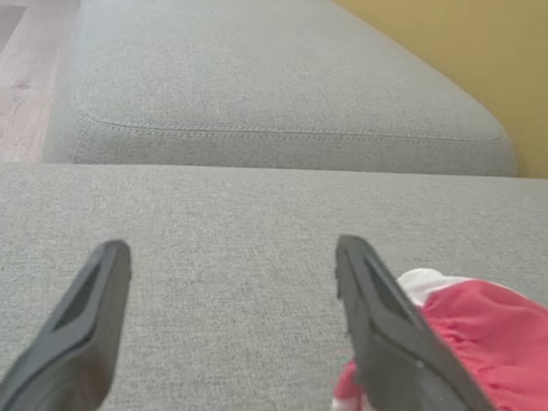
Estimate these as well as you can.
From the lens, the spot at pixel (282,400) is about 213 millimetres away.
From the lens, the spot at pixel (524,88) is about 719 millimetres away.
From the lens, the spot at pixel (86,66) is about 623 millimetres away.
